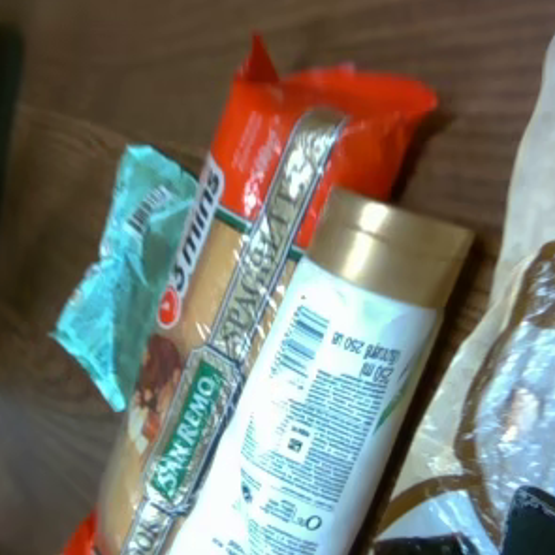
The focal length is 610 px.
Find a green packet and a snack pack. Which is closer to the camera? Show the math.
Green packet: pixel (108, 317), depth ≈ 33.0 cm
Snack pack: pixel (317, 126), depth ≈ 21.7 cm
Compare the depths: 21.7 < 33.0
Closer: snack pack
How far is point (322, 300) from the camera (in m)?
0.192
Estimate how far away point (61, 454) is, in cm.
42.0
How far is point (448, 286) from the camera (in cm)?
19.0
